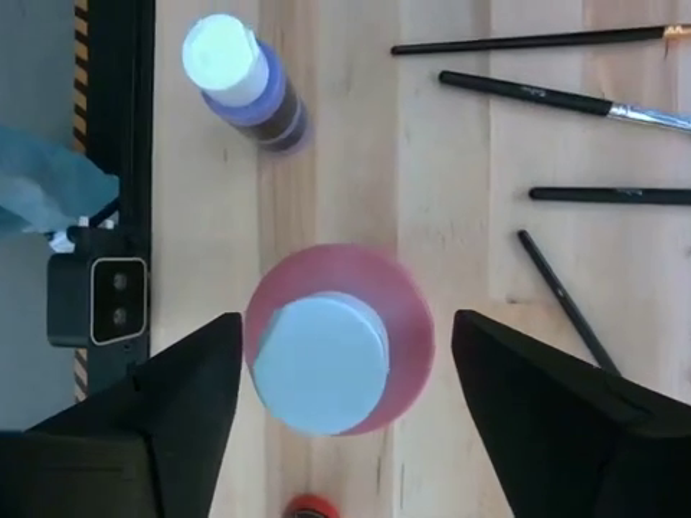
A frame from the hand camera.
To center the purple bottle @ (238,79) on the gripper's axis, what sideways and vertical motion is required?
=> 37 mm left, 57 mm up
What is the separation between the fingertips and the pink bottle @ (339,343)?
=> 22 mm
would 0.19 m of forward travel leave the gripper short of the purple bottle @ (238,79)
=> no
